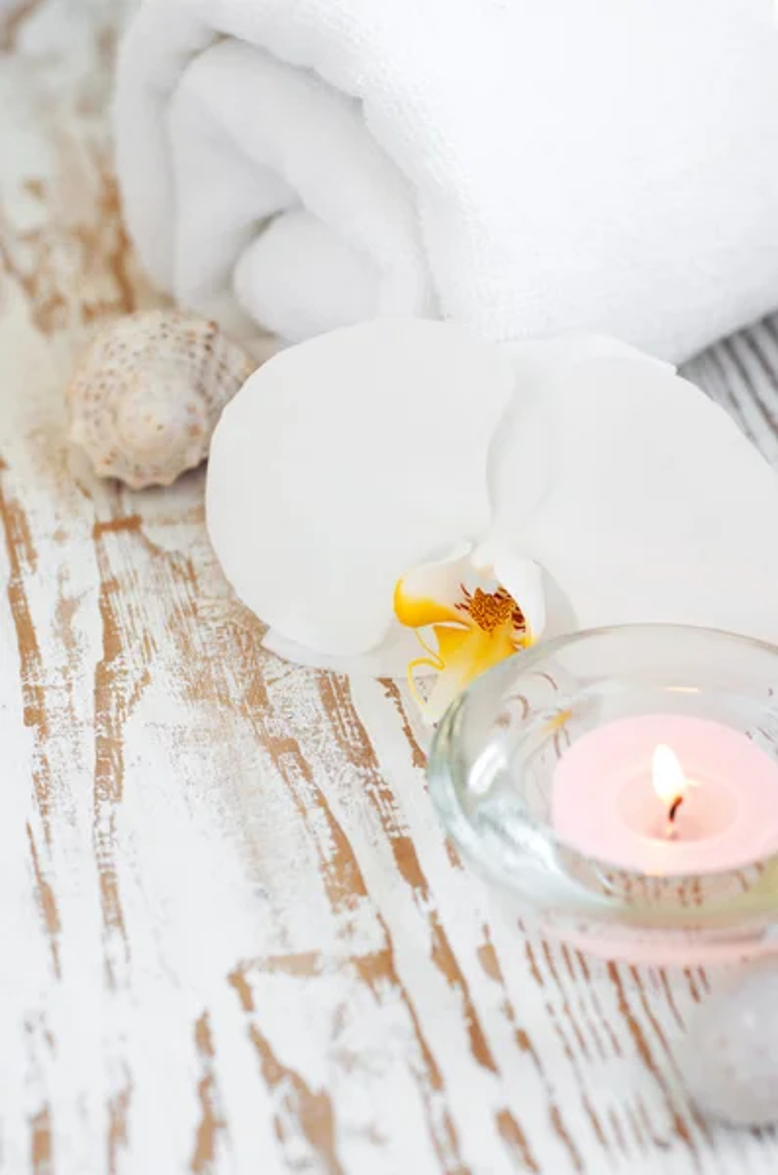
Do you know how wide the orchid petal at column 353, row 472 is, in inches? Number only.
1.9
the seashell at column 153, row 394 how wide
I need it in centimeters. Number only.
2.9
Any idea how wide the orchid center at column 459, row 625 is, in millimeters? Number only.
23
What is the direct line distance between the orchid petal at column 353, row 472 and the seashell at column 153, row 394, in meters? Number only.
0.047
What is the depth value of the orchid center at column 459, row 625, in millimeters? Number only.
305
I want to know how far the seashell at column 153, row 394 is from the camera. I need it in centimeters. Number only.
34.2
